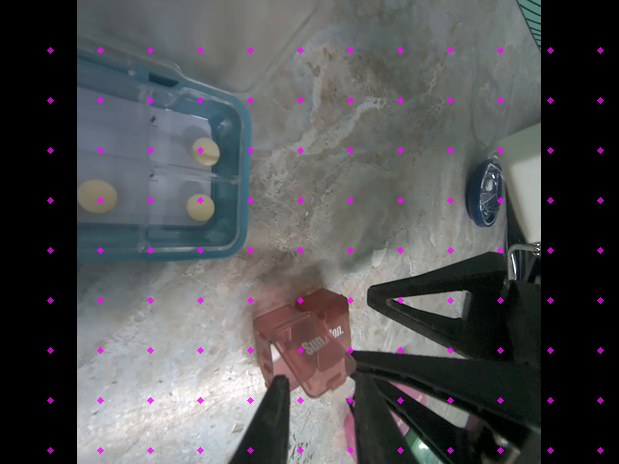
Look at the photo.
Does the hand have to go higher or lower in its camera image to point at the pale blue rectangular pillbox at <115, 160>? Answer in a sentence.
The gripper, to aim squarely at the pale blue rectangular pillbox at <115, 160>, must move in the image up.
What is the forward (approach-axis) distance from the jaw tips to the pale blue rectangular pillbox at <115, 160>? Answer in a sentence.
For the fingertips to be even with the pale blue rectangular pillbox at <115, 160>, the arm must advance 4.0 cm.
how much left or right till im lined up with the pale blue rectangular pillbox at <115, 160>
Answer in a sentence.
The arm's lateral step to align the jaws with the pale blue rectangular pillbox at <115, 160> is 8.0 cm to the left.
